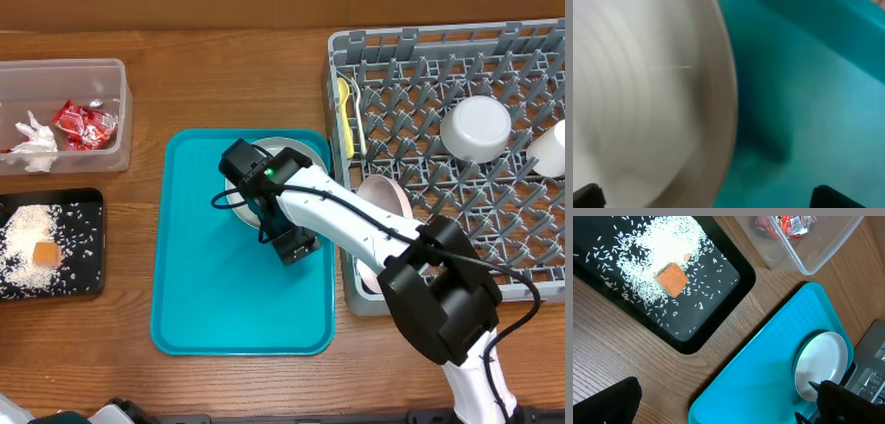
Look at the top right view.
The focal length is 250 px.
What's the camera depth reading for the grey round plate at (579,69) (centimeters)?
11 centimeters
Can you confirm the teal serving tray at (832,108) lies to the right of the end effector? (Y/N)
Y
To center the grey round plate at (579,69) on the gripper's axis, what sideways and vertical motion is required (centimeters)?
5 centimeters left / 4 centimeters up
In the wrist cam, what up/down offset separates the end effector's pointing axis from the teal serving tray at (832,108) (centimeters)?
3 centimeters up
